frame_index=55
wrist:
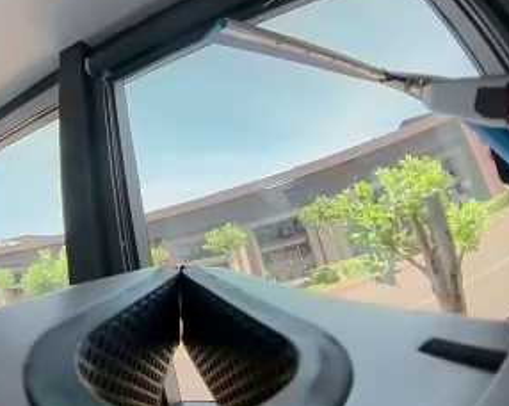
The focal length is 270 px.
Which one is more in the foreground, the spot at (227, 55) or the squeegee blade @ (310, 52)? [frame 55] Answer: squeegee blade @ (310, 52)
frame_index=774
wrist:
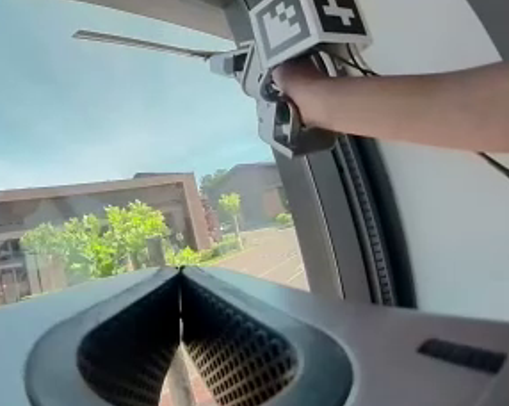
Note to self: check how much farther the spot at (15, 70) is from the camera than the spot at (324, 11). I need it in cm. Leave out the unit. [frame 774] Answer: 4.5
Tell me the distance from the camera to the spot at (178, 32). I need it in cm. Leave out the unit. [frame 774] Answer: 44.1
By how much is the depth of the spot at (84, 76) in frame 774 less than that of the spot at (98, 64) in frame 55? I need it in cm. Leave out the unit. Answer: 16.3
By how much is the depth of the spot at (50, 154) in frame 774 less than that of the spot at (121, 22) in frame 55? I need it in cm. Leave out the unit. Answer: 19.9
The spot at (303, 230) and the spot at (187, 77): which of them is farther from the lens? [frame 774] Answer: spot at (303, 230)
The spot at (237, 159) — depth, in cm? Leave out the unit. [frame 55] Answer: 62.6
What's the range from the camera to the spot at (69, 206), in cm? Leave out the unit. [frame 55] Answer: 43.8
